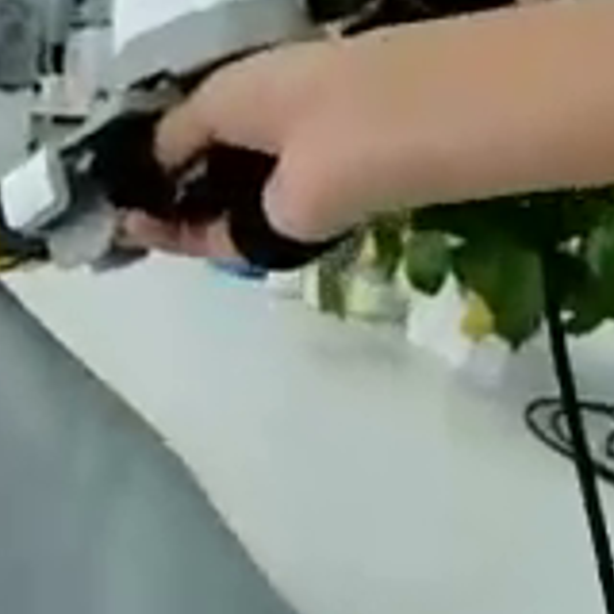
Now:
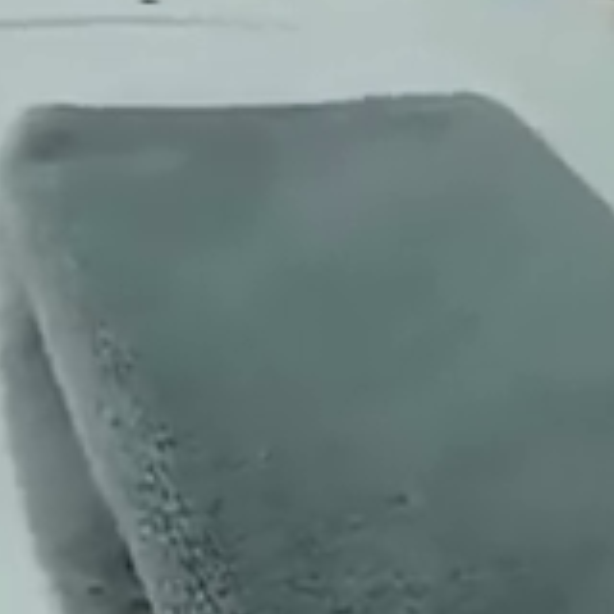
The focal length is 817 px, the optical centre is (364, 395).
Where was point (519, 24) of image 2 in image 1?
[181, 372]
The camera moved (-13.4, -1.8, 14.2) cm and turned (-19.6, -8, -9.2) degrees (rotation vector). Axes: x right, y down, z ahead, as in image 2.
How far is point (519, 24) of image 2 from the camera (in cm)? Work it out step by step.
Same point in image 1: (181, 372)
Lens distortion: too large to triangulate
Depth ≈ 46.9 cm
